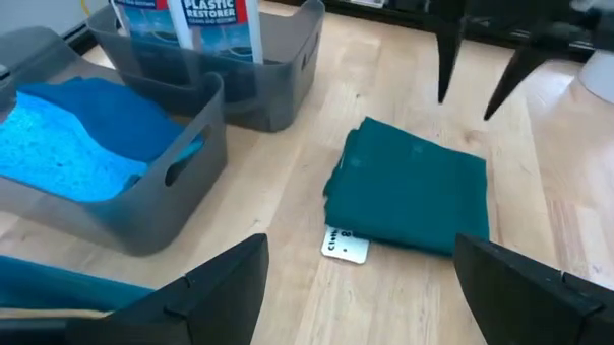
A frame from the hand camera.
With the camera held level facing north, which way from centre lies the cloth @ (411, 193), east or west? east
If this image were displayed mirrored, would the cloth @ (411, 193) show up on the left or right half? left
